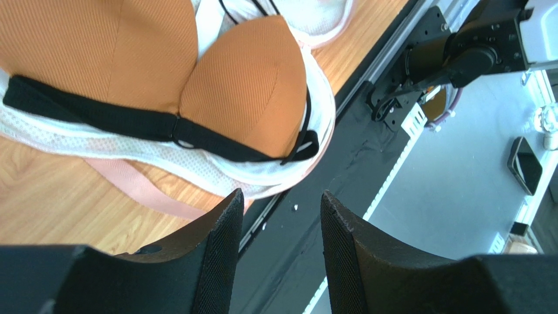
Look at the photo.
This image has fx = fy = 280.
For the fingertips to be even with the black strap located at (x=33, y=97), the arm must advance 8 cm.
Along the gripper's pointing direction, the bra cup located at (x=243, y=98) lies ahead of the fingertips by 12 cm.
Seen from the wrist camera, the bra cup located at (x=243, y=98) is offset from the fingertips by 3 cm to the left.
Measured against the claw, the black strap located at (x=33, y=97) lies left.
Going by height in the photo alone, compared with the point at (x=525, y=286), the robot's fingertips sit higher.
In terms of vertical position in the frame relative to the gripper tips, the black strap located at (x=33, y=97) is further up.
